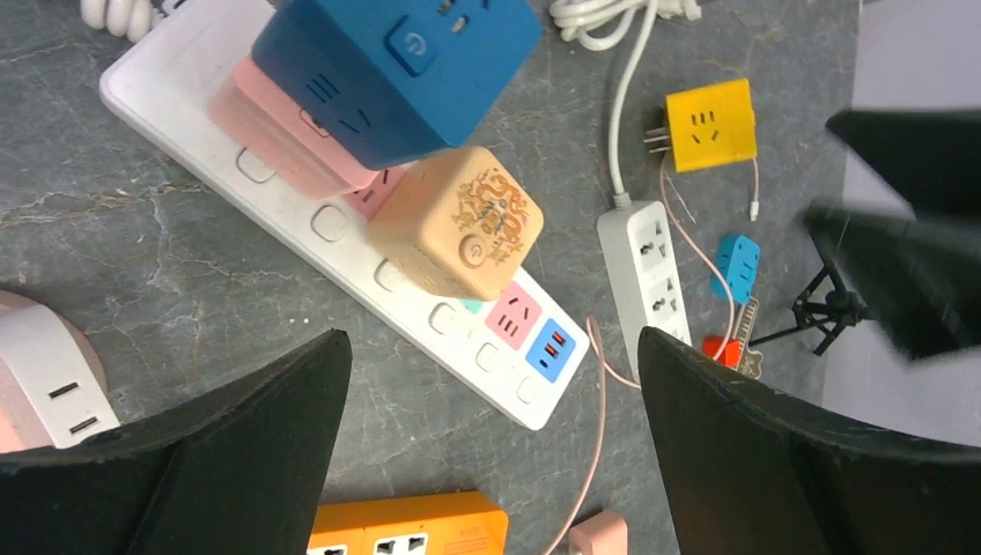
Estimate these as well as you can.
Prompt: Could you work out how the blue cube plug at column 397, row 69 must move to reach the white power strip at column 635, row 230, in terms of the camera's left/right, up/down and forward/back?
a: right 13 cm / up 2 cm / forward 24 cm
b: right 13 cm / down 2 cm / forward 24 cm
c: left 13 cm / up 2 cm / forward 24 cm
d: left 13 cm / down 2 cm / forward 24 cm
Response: b

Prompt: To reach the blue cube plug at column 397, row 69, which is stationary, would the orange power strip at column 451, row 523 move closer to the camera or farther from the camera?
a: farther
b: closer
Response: b

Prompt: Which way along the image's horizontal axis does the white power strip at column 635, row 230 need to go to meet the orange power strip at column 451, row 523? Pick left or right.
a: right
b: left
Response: b

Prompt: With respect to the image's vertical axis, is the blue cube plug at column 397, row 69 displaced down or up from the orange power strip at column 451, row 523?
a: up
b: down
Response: a

